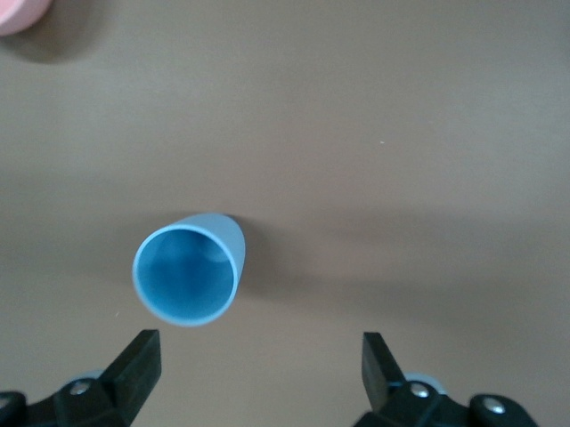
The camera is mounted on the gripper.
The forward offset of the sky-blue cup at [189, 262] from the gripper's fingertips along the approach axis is 6.9 inches.
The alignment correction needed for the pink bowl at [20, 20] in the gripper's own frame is 8.2 inches left and 8.1 inches up.
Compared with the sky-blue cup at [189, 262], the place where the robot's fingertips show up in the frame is lower.
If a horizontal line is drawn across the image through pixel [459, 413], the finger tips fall above it.
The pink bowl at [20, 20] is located 12.9 inches from the end effector's fingertips.
